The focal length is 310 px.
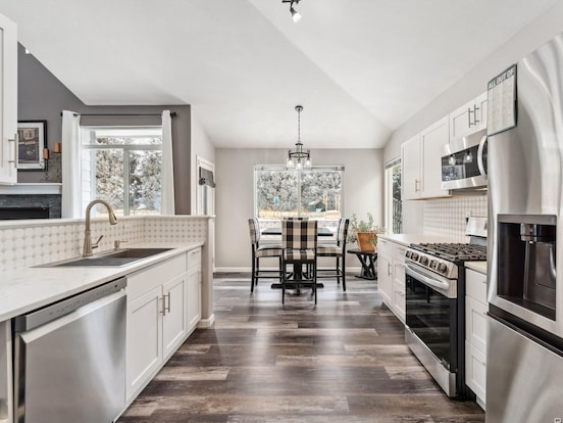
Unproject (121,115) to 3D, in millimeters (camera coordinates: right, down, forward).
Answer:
(-2281, -1367, 4564)

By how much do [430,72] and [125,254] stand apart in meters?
3.36

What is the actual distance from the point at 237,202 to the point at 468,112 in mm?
4337

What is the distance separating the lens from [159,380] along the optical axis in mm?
2191

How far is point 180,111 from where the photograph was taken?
15.0ft

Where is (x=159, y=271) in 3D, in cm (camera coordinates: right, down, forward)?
(-85, 42, 220)

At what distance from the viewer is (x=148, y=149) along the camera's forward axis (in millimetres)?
4720

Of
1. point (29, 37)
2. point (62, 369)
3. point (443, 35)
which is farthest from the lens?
point (29, 37)

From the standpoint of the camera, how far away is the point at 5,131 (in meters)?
1.40

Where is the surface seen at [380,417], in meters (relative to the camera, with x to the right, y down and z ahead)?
(0.57, 1.18, 1.75)

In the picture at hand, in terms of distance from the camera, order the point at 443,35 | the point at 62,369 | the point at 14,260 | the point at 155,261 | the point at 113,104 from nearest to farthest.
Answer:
1. the point at 62,369
2. the point at 14,260
3. the point at 155,261
4. the point at 443,35
5. the point at 113,104

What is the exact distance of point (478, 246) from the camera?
243cm

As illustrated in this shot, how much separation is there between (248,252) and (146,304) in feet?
13.0

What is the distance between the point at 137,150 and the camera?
472cm

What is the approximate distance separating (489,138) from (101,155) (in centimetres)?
500

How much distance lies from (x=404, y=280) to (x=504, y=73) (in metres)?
2.09

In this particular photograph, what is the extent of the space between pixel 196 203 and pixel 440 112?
3.50m

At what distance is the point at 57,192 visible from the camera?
4.57m

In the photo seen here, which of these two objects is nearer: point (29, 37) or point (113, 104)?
point (29, 37)

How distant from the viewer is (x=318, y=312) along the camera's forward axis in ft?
11.8

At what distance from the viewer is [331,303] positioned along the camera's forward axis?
3.89 m

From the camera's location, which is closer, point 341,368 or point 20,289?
point 20,289

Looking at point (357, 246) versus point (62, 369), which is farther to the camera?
point (357, 246)
